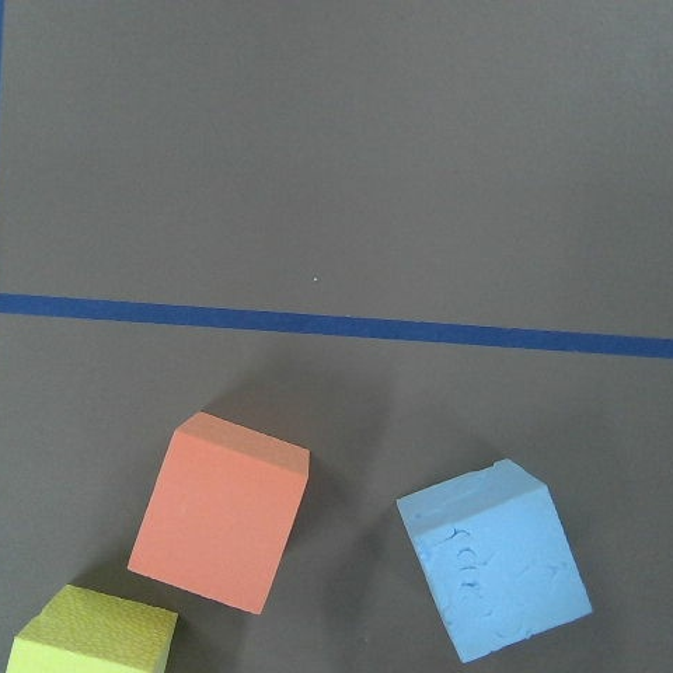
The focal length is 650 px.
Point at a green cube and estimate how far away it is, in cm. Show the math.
Location: (87, 631)
Endpoints: (24, 629), (173, 629)
Apparent size = 173 - 24 = 149 px
Physical size ≈ 6.7 cm
Distance from the camera = focal length × physical size / apparent size = 650 × 6.7 / 149 = 29.2 cm
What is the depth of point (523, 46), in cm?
32.9
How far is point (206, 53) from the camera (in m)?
0.326
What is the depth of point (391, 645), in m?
0.337
